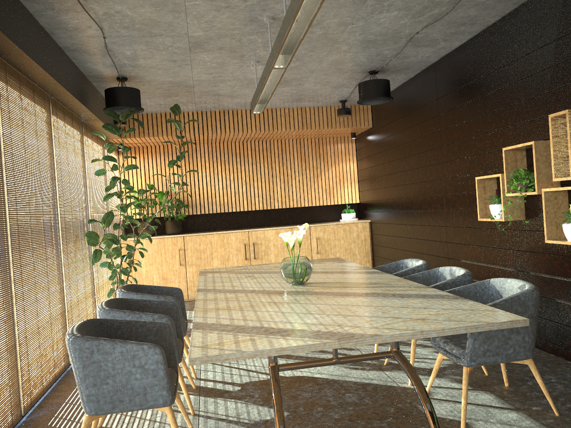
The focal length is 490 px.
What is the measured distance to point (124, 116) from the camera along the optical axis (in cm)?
650

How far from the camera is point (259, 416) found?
12.8ft

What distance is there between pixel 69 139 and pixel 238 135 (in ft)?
11.9

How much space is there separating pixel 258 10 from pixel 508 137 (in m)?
2.94

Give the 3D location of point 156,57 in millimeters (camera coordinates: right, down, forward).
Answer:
(-1506, -1833, 5795)

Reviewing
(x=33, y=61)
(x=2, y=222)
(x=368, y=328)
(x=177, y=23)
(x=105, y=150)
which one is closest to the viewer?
(x=368, y=328)

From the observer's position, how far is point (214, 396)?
14.4ft

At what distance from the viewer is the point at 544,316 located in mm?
4939

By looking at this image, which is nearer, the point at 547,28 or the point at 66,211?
the point at 547,28

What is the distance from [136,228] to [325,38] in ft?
20.0

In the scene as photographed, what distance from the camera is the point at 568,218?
14.1 ft

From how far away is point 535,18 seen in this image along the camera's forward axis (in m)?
4.75

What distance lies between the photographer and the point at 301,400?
13.6ft

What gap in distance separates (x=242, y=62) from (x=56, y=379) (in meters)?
4.19

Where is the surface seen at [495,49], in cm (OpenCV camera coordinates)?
(230, -180, 542)

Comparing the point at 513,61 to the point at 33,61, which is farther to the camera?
the point at 513,61

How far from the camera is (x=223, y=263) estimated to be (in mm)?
9519

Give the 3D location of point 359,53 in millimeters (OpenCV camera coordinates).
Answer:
(923, -2010, 6178)

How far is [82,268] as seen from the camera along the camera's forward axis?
643 cm

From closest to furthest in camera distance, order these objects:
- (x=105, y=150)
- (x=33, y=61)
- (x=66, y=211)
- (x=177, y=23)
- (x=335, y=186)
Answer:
(x=33, y=61), (x=177, y=23), (x=66, y=211), (x=105, y=150), (x=335, y=186)

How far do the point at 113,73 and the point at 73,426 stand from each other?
4.23 m

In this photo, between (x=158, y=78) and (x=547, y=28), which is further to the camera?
(x=158, y=78)

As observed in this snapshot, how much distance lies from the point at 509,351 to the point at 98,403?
2779 mm
